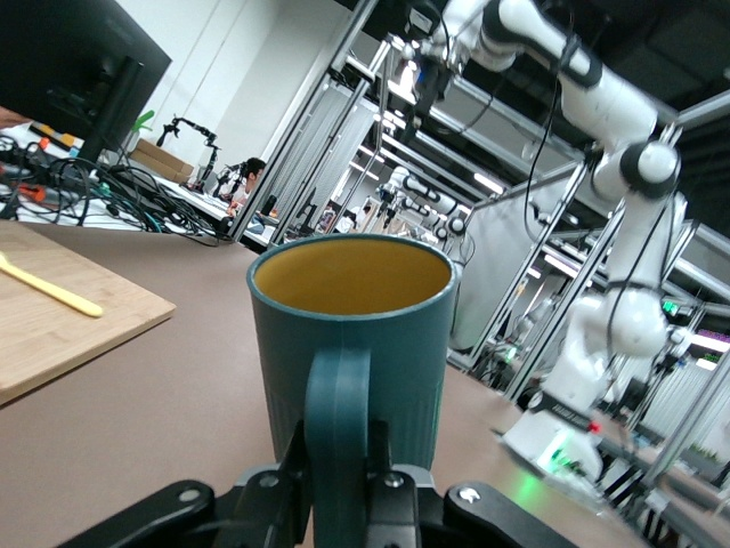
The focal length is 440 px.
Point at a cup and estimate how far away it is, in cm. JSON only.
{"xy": [354, 356], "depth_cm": 12.8}
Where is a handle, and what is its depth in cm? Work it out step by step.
Pixel: (338, 388)
Opposite edges: (307, 447), (366, 449)
Size in pixels = √((366 − 307)² + (449 − 447)²) = 59 px
Actual size ≈ 1.6 cm
Distance from the camera = focal length × actual size / size in pixels = 440 × 1.6 / 59 = 11.9 cm
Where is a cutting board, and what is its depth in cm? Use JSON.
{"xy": [47, 337], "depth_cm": 36.9}
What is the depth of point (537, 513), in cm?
66.4
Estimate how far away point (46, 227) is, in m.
0.66
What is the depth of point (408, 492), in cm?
11.3
